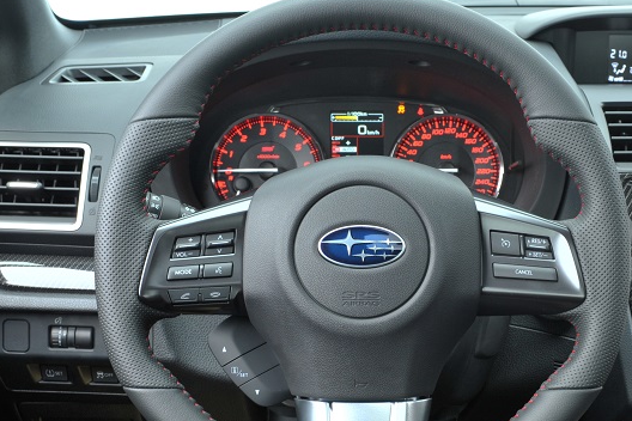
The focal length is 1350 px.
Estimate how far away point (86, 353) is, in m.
1.260
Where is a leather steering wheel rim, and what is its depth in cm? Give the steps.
Position in the image: (180, 129)
Edges: (96, 262), (629, 239)
Apparent size = √((629 - 96)² + (262 - 239)²) = 533 px
Physical size ≈ 38.2 cm
Distance from the camera = focal length · physical size / apparent size = 1350 · 38.2 / 533 = 96.8 cm
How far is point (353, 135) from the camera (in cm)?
128.4
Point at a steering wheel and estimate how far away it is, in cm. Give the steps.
Position in the image: (364, 273)
Edges: (99, 280), (629, 262)
Apparent size = √((629 - 99)² + (280 - 262)²) = 530 px
Physical size ≈ 37.9 cm
Distance from the camera = focal length · physical size / apparent size = 1350 · 37.9 / 530 = 96.5 cm
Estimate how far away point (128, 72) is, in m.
1.343
